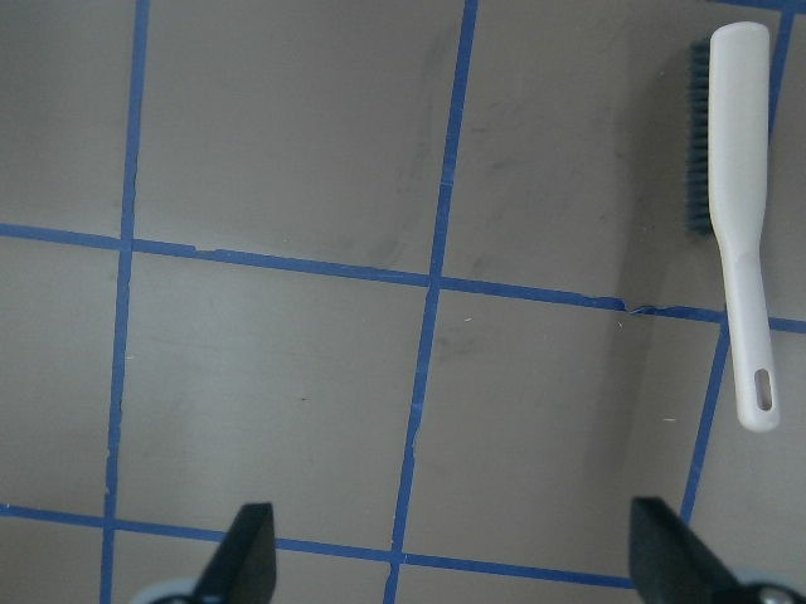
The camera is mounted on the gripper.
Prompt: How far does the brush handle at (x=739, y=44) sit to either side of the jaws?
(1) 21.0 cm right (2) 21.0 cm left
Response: 1

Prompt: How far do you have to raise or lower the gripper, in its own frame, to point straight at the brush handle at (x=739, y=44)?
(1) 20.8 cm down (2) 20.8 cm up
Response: 2

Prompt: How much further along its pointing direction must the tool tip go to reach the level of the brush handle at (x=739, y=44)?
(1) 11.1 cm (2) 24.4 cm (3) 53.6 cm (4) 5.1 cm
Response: 2

